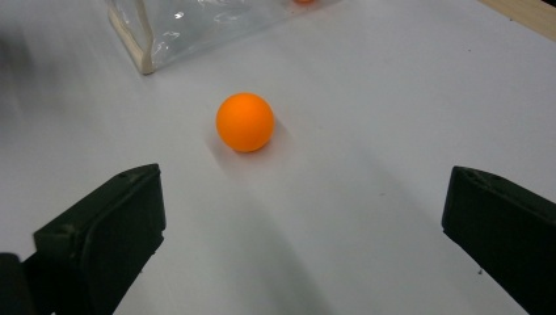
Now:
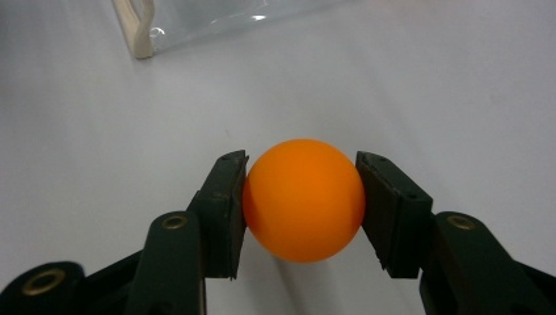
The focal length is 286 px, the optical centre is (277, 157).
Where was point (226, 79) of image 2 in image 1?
[203, 77]
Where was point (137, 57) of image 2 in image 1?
[144, 73]
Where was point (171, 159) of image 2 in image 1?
[172, 127]
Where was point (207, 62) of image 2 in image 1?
[190, 70]
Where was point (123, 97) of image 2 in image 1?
[137, 98]
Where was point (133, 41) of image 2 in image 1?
[140, 64]
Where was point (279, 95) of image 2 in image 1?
[240, 81]
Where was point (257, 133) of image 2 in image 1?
hidden
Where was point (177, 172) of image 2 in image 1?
[177, 133]
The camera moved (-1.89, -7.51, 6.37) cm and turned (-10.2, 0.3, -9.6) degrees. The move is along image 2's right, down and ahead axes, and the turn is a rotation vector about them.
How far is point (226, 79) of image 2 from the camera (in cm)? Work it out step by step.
Same point in image 1: (203, 77)
Lens distortion: small
Corrected for the turn = (203, 77) rotated by (10.2, -0.3, 9.6) degrees = (216, 6)
Shift in y = 6 - 79 = -73 px
Pixels from centre = 6 - 157 = -151 px
Depth = (focal length · move down - pixels from centre · move ahead) / shift = (286 · (-7.51) - (-151) · 6.37) / (-73) = (-2147.86 - (-961.87)) / (-73) = -1185.99 / (-73) = 16.2 cm
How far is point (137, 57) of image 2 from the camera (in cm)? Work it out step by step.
Same point in image 1: (144, 73)
Lens distortion: small
Corrected for the turn = (144, 73) rotated by (10.2, -0.3, 9.6) degrees = (153, -10)
Shift in y = -10 - 57 = -67 px
Pixels from centre = -10 - 157 = -167 px
Depth = (focal length · move down - pixels from centre · move ahead) / shift = (286 · (-7.51) - (-167) · 6.37) / (-67) = (-2147.86 - (-1063.79)) / (-67) = -1084.07 / (-67) = 16.2 cm
